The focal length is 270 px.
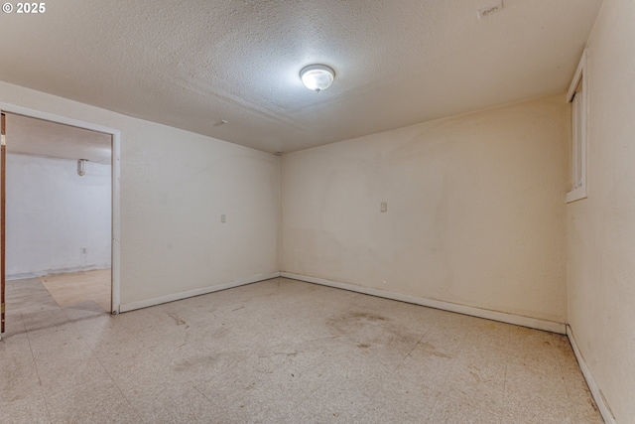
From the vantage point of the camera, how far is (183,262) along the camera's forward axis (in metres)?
3.74

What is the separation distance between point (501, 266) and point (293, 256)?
3.21 meters

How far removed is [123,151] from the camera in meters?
3.24

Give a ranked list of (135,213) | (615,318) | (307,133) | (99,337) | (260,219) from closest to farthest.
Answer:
(615,318)
(99,337)
(135,213)
(307,133)
(260,219)

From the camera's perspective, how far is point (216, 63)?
2.16 m

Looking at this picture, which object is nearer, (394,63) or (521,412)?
(521,412)

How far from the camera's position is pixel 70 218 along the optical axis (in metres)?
5.73

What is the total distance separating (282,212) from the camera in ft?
17.1

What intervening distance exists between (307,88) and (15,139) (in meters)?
4.95

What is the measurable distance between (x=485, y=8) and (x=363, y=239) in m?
2.98

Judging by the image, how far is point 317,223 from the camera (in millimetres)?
4652

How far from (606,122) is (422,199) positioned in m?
1.99

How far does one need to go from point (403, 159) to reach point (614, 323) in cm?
263

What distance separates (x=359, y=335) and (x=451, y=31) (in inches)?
100

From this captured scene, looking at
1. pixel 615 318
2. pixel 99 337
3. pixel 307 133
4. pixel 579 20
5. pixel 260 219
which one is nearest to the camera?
pixel 615 318

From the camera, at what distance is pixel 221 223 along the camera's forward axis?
424 centimetres

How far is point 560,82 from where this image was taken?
2438mm

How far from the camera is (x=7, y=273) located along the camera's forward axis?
503cm

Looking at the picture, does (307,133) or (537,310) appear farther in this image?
(307,133)

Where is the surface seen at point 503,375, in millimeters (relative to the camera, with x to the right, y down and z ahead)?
(1310, 1152, 1893)

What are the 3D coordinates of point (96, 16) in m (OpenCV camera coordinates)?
(-1.36, -1.21, 1.66)

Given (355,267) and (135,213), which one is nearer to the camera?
(135,213)

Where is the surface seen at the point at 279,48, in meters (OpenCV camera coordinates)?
(-0.28, -1.19, 1.96)
